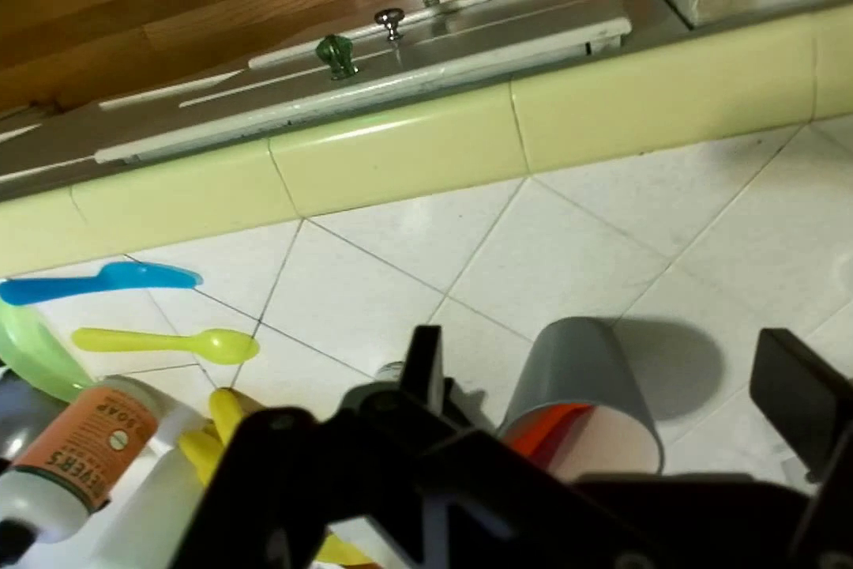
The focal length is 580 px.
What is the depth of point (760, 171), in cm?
32.9
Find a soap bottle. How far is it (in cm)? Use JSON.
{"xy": [52, 488], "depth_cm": 42.1}
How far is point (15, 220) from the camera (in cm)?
40.9
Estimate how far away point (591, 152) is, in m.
0.310
